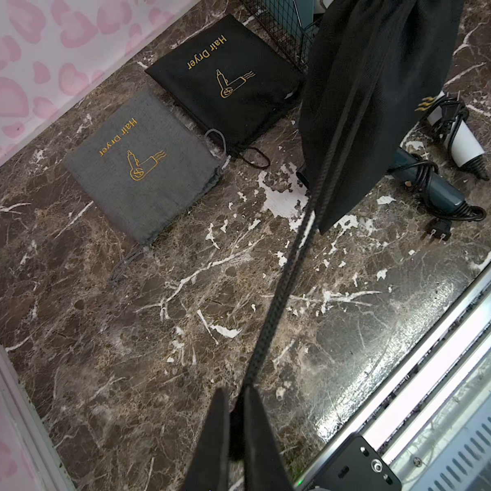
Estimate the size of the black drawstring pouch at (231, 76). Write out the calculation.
Physical size ≈ 19.4 cm
Opposite edges: (191, 115), (265, 43)
Size in the image = √((265 − 191)² + (115 − 43)²) = 103 px
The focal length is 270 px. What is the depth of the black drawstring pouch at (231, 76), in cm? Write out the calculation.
Depth = focal length × physical size ÷ size in the image = 270 × 19.4 ÷ 103 = 50.9 cm
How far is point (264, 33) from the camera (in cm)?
54.3
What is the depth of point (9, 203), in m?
0.509
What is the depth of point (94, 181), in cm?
48.9
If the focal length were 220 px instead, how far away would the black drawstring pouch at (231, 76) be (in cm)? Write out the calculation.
Depth = focal length × physical size ÷ size in the image = 220 × 19.4 ÷ 103 = 41.4 cm
